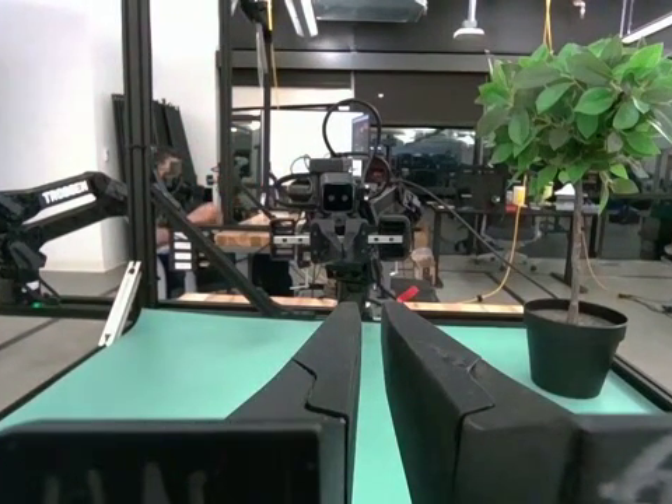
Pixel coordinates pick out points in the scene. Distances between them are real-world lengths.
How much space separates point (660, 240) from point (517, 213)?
226.1 cm

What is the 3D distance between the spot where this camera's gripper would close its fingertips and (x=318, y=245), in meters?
0.478

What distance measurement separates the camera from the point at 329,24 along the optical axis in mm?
4214

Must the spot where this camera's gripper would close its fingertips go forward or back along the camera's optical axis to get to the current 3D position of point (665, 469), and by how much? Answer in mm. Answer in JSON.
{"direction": "back", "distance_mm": 73}

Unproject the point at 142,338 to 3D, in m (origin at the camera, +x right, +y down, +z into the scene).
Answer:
(-0.293, 0.130, 0.685)

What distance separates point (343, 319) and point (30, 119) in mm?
4627

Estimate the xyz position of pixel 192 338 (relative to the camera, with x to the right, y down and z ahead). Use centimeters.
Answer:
(-21.7, 13.0, 68.8)

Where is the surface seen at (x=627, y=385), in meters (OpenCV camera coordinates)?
(0.366, 0.168, 0.564)

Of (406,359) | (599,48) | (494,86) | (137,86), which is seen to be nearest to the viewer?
(406,359)

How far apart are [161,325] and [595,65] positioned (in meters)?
0.685

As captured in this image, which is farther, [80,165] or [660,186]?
[660,186]

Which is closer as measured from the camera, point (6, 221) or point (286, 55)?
point (6, 221)

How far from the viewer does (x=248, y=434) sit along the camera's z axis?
3.4 cm

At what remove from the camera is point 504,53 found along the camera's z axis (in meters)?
4.194

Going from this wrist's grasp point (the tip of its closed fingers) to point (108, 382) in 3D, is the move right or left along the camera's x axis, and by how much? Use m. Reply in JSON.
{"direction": "left", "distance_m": 0.287}

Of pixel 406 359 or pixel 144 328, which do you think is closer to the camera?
pixel 406 359

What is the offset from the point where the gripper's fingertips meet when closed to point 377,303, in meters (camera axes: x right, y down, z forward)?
(0.059, 0.068, 0.660)

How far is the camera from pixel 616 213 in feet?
16.159

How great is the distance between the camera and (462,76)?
4.208 meters

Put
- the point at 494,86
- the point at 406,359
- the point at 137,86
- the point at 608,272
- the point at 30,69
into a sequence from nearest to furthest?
the point at 406,359 → the point at 494,86 → the point at 137,86 → the point at 30,69 → the point at 608,272

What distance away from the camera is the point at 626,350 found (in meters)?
2.720

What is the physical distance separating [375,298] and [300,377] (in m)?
0.716

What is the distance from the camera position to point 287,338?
0.693 meters

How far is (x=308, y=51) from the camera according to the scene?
4.260 m

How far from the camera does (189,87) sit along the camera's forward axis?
4161mm

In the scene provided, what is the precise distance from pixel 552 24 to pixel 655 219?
2405 mm

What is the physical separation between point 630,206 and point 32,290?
557.8cm
